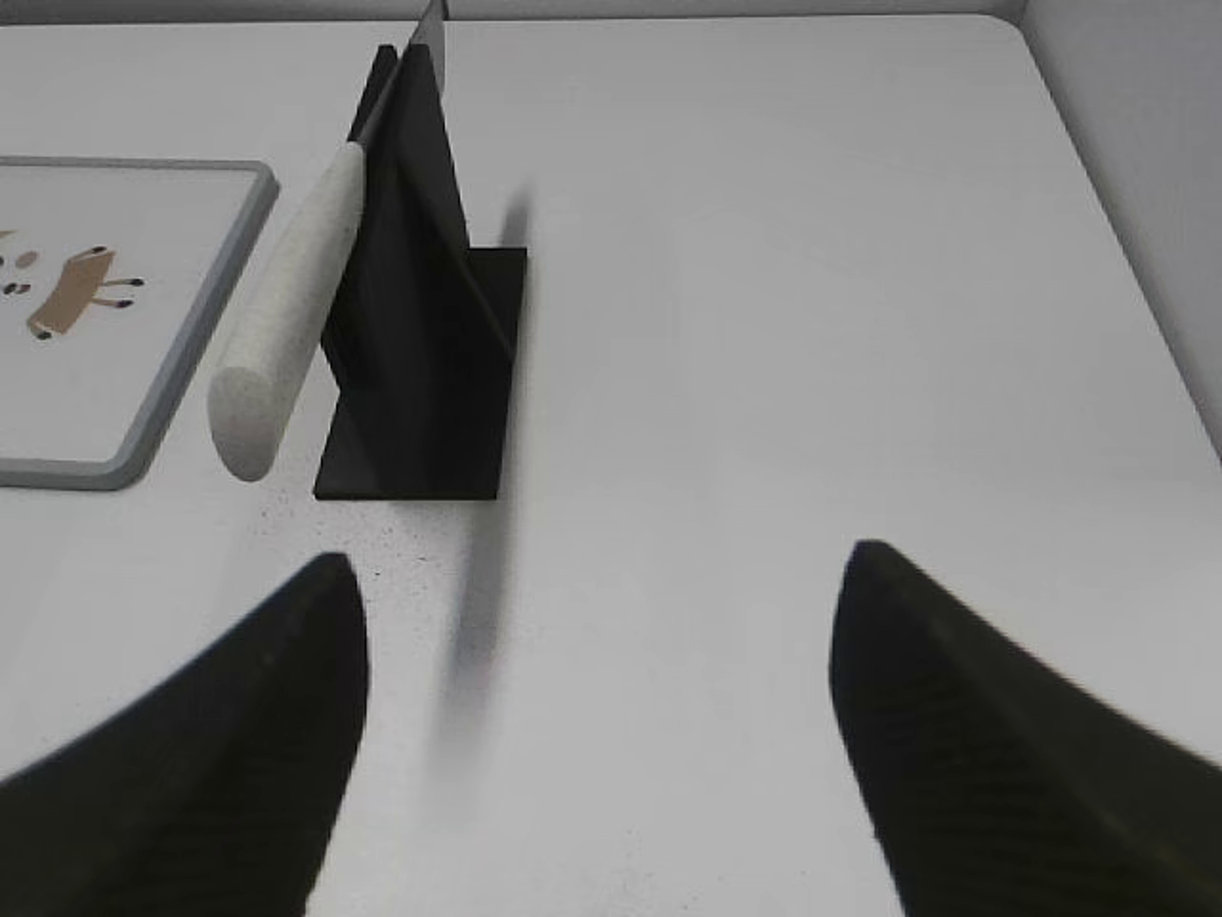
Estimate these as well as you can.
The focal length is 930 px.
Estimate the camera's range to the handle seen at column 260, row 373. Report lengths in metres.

About 0.244 metres from the camera.

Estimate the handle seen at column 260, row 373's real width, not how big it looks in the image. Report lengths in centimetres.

Around 2.1 centimetres across.

